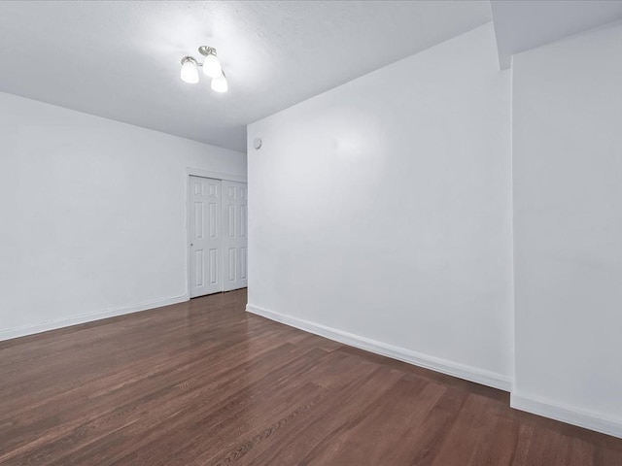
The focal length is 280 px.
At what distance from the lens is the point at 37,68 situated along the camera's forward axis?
8.11 feet

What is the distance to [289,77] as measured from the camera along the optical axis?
2.66m

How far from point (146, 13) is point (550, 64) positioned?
2566 mm

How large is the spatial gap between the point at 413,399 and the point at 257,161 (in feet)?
10.3

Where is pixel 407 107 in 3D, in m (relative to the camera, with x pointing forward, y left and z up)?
(2.37, -0.82, 1.07)

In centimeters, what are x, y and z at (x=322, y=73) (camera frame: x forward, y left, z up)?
(260, -10, 149)

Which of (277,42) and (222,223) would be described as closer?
(277,42)

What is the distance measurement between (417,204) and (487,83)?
970mm

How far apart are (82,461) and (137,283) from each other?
292 centimetres

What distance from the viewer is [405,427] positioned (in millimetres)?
1624

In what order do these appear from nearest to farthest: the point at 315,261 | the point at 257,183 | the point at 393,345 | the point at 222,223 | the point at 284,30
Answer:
the point at 284,30 < the point at 393,345 < the point at 315,261 < the point at 257,183 < the point at 222,223

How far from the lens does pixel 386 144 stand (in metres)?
2.50

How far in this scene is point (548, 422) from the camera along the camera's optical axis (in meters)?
1.64

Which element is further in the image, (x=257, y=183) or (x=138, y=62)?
(x=257, y=183)

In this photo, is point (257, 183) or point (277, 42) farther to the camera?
point (257, 183)

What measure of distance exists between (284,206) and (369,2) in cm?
212

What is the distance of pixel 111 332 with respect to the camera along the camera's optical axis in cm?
317

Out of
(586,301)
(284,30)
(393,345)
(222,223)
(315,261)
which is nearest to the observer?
(586,301)

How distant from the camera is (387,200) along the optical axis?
2508mm

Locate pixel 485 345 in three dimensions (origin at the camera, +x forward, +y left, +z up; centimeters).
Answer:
(203, -127, -82)

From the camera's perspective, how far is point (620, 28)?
1523mm

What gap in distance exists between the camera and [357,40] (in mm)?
2145

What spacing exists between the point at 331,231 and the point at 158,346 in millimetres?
2095
